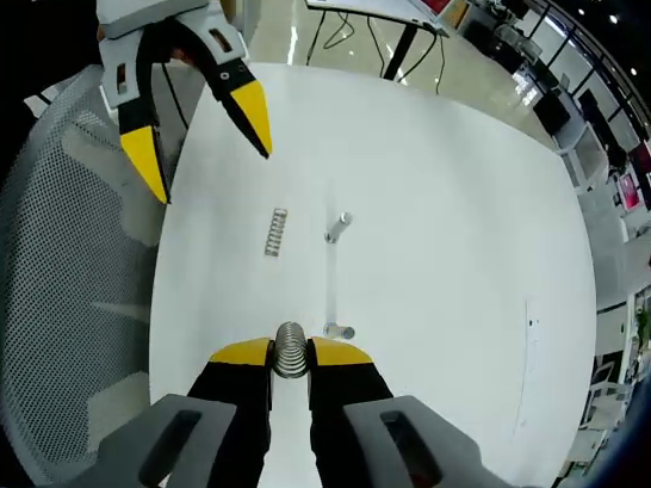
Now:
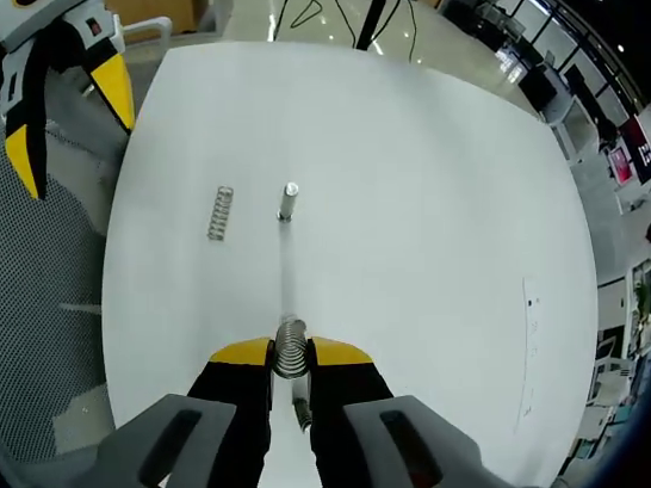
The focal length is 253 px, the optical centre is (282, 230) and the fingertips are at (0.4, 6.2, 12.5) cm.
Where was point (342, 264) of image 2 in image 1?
[377, 283]
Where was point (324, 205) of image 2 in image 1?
[365, 229]
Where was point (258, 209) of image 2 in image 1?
[309, 229]
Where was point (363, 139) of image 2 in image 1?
[398, 170]
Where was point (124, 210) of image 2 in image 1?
[180, 222]
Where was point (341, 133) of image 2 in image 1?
[380, 163]
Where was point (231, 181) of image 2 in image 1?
[286, 203]
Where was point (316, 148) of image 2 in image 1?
[359, 176]
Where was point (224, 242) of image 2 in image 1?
[278, 258]
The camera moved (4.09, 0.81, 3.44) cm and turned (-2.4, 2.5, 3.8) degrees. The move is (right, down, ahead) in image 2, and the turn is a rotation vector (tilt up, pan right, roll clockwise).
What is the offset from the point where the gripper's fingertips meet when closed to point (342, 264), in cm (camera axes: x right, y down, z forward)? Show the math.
In image 1: (377, 283)
Lens distortion: too large to triangulate
Estimated depth: about 23.9 cm
Right of the camera: about 5.8 cm
Down from the camera: about 3.3 cm
From the fingertips = (right, down, depth) - fingertips = (5.8, 3.3, 23.9) - (0.4, 6.2, 12.5) = (5.4, -2.9, 11.4) cm
Would the fingertips close on that exact spot? no
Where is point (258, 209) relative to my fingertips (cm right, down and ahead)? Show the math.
In image 1: (309, 229)
Lens distortion: small
With the camera's turn undone = (309, 229) rotated by (2.4, -2.5, -3.8) degrees = (297, 217)
Disparity in x = 297 - 258 = 39 px
Pixels from centre = 297 - 282 = 15 px
Depth = (focal length * move right - pixels from centre * move ahead) / disparity = (253 * 4.09 - 15 * 3.44) / 39 = (1034.77 - 51.6) / 39 = 983.17 / 39 = 25.2 cm
Right of the camera = (x - centre x) * depth / focal length = (258 - 282) * 25.2 / 253 = -2.4 cm
Down from the camera = (y - centre y) * depth / focal length = (209 - 230) * 25.2 / 253 = -2.1 cm
From the fingertips = (right, down, depth) - fingertips = (-2.4, -2.1, 25.2) - (0.4, 6.2, 12.5) = (-2.8, -8.3, 12.7) cm
Would the fingertips close on that exact spot? no
